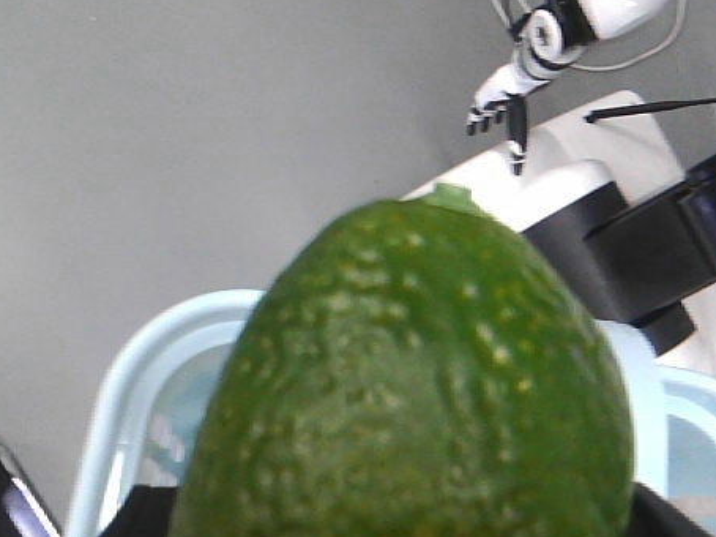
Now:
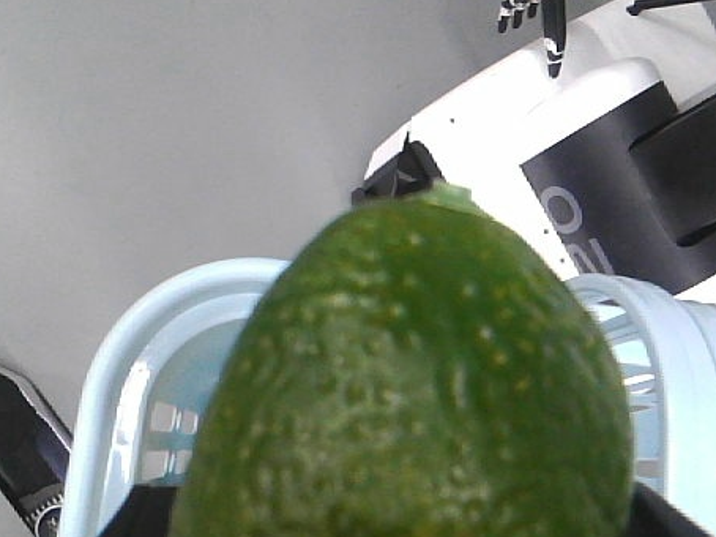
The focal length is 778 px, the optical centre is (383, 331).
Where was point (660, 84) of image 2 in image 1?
[612, 183]
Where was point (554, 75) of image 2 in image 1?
[518, 173]
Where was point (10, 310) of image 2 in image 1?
out of view
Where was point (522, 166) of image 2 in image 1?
hidden
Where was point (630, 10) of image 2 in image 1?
[587, 119]
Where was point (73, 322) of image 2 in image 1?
[54, 393]
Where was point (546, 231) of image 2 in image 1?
hidden
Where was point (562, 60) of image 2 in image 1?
[525, 160]
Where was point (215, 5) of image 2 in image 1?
[207, 103]
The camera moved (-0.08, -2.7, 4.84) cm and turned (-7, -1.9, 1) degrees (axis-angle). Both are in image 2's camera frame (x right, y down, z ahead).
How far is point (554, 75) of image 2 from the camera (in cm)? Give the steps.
Match in image 1: (518, 173)
Lens distortion: small
Without the rotation = (518, 173) rotated by (7, 1.9, -1) degrees = (546, 67)
Disparity in x = 546 - 554 = -8 px, too small to triangulate
Estimated depth ~ 93.7 cm
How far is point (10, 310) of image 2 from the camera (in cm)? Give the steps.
Match in image 1: out of view, so can't triangulate
Estimated depth ~ 103.8 cm
